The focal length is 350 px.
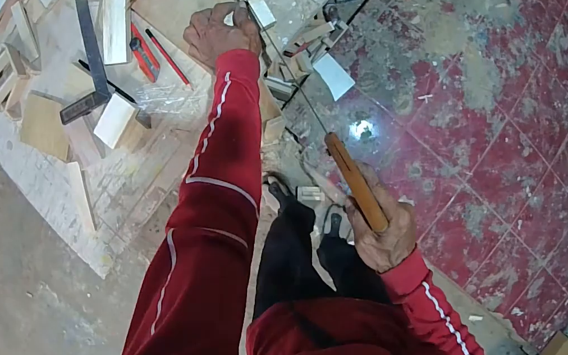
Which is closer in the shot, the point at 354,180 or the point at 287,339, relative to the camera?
the point at 354,180

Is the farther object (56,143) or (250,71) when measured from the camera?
(56,143)

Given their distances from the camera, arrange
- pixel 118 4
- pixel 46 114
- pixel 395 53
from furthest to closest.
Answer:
pixel 395 53, pixel 46 114, pixel 118 4

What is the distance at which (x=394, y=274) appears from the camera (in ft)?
1.28

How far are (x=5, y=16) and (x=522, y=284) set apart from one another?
78.78 inches

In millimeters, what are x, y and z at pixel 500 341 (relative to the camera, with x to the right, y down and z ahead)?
(1073, 839, 1329)

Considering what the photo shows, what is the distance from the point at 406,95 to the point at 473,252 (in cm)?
66.7

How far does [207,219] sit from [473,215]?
1.16 meters

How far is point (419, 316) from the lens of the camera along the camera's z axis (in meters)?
0.38

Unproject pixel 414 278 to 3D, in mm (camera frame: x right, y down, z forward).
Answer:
(157, 123, 384)

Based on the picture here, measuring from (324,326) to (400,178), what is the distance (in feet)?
2.63

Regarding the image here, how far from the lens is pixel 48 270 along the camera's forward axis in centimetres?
144.9

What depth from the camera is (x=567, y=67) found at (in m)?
1.06

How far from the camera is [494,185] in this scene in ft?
3.73

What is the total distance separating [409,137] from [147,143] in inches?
35.06

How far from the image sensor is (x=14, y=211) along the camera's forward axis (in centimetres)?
142.8

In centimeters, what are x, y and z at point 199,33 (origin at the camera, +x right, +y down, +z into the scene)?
(-12.5, -21.1, 46.9)

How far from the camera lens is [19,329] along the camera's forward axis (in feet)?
4.95

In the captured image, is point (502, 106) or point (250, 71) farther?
point (502, 106)

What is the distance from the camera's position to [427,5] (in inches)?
41.27

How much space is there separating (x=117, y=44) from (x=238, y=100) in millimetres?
281

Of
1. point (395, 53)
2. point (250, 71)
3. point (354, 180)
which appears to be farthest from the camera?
point (395, 53)

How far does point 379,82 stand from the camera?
1.11 meters
